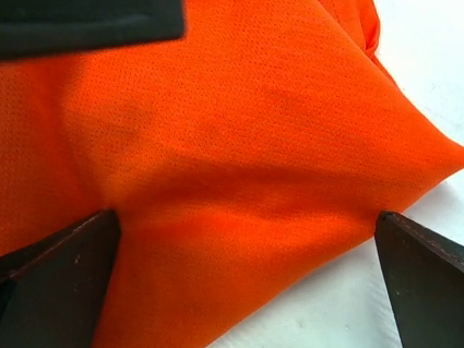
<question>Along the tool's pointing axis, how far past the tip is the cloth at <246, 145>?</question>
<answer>1.2 centimetres.</answer>
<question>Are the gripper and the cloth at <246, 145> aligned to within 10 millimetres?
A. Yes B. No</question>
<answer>B</answer>
